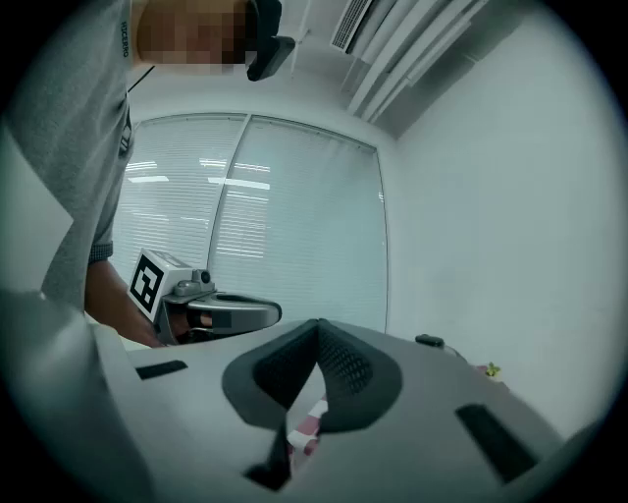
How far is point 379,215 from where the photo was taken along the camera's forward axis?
98.9 centimetres

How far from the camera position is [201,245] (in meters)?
0.652

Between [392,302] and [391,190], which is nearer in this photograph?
[392,302]

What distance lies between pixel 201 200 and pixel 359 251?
0.964m

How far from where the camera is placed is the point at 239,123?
805mm

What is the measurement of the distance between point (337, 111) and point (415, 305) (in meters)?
1.760

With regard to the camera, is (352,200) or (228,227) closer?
(228,227)

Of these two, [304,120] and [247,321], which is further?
[304,120]

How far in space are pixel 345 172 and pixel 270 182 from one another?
0.530m

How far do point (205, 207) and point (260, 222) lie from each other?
1.046 feet

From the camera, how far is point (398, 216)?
1026 millimetres

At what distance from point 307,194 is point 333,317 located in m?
0.736

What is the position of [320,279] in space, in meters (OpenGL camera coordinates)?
(0.030, -0.163, -0.804)

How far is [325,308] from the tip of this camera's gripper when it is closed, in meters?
0.734

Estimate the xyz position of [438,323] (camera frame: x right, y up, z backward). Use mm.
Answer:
(789, -474, -734)

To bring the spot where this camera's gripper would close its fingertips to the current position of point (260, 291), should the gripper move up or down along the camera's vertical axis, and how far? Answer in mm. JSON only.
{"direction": "down", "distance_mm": 156}

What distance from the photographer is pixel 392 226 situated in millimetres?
990

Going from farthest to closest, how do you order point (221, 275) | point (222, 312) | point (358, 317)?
point (358, 317) → point (221, 275) → point (222, 312)

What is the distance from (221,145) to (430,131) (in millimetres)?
1557

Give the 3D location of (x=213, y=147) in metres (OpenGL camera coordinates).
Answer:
(-0.650, 0.652, -0.733)

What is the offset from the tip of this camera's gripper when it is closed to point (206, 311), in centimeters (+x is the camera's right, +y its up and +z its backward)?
(-9.6, -0.6, -1.1)

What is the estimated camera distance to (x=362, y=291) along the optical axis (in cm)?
86.4

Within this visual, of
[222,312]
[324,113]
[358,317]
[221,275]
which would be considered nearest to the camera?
[222,312]

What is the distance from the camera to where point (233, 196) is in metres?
0.739

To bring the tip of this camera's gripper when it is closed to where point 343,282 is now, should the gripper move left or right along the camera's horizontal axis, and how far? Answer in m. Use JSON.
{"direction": "right", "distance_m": 0.174}

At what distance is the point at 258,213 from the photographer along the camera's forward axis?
0.767 meters

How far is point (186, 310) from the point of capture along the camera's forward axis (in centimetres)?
11.4
